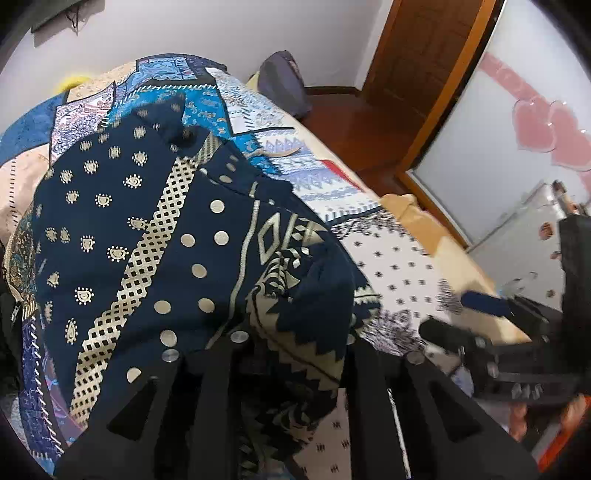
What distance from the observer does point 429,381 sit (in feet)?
0.17

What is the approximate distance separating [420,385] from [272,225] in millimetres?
104

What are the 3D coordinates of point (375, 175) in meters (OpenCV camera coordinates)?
(0.414, -0.327, 1.107)

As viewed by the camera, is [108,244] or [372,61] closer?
[108,244]

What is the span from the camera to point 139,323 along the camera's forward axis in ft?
0.31

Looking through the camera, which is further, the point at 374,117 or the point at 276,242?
the point at 374,117

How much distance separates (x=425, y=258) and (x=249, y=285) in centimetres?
20.2

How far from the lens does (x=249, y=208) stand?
127 mm

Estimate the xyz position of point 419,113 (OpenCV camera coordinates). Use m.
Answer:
(0.906, -0.918, 1.317)

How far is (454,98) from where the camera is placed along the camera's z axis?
24.66 inches

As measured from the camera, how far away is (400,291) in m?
0.20

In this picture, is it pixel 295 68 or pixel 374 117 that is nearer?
pixel 295 68

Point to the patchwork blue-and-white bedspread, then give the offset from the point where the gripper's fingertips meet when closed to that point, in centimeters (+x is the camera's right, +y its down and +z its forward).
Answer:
(399, 266), offset (10.6, -0.6, 8.5)

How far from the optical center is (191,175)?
128 mm

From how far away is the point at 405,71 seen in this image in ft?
3.94

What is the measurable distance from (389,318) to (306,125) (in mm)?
1285

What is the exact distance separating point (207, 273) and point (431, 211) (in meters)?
1.14

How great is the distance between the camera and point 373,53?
51.44 inches
